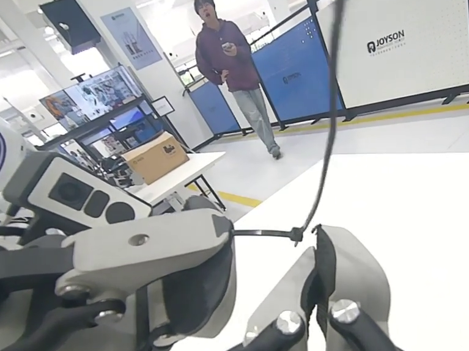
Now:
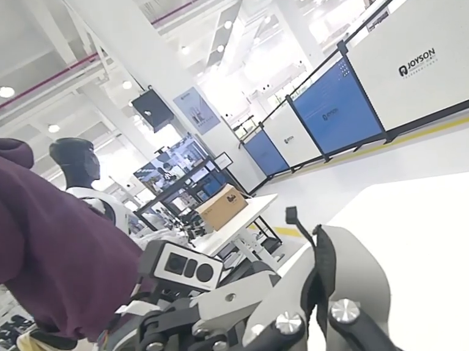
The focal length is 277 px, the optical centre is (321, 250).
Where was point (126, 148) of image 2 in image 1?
[32, 67]
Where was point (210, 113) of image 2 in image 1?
[150, 46]
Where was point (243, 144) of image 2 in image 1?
[188, 92]
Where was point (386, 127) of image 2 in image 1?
[347, 104]
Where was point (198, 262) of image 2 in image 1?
[111, 198]
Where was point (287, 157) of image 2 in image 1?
[239, 116]
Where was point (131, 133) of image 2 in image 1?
[39, 49]
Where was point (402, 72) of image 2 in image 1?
[370, 48]
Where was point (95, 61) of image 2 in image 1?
out of view
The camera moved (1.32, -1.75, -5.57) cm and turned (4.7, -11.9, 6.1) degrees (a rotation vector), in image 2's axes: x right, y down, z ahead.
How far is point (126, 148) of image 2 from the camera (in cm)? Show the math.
Same point in image 1: (32, 67)
Lens distortion: too large to triangulate
Estimated depth ≈ 490.7 cm
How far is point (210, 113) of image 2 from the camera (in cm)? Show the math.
Same point in image 1: (150, 46)
Lens distortion: too large to triangulate
Estimated depth ≈ 480.9 cm
